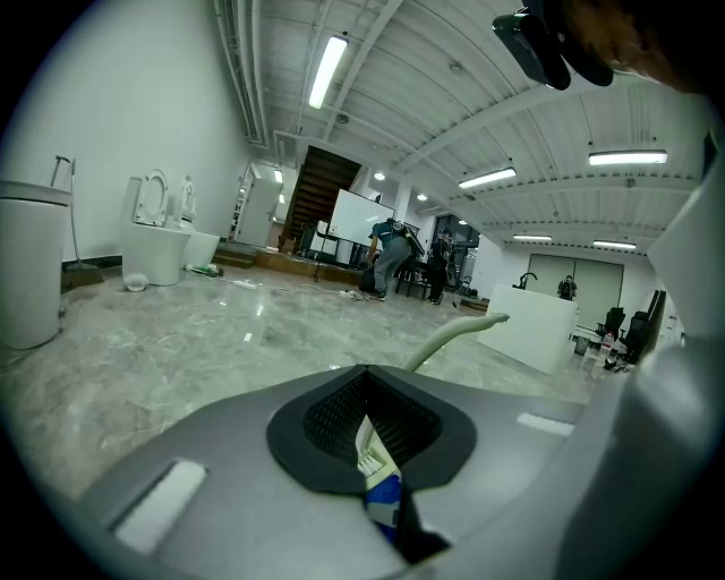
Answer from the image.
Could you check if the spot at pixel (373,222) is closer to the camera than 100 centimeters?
No

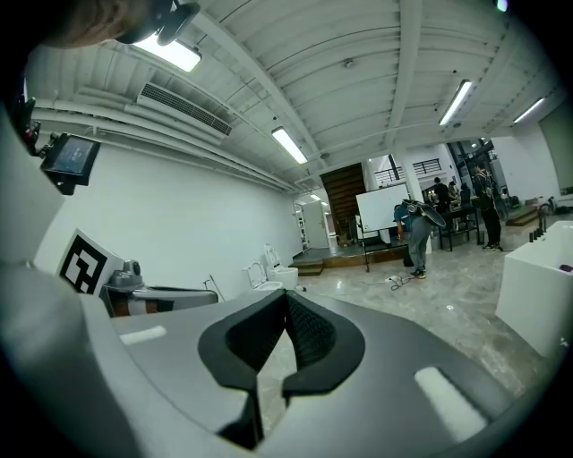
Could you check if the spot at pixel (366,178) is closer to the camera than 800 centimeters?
Yes

